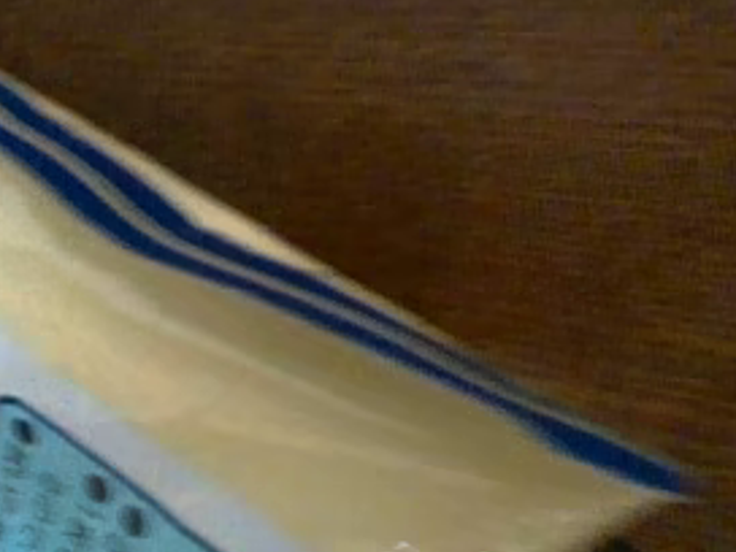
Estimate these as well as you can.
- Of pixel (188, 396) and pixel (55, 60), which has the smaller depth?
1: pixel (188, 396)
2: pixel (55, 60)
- 1
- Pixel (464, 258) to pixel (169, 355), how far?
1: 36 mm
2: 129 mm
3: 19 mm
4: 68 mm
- 1
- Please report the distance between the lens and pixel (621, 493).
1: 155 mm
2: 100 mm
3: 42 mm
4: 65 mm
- 2
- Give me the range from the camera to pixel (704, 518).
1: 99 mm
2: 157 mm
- 1
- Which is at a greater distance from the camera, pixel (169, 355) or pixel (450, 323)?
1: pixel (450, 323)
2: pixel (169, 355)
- 1
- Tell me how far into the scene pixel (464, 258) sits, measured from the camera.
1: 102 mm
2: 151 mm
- 1
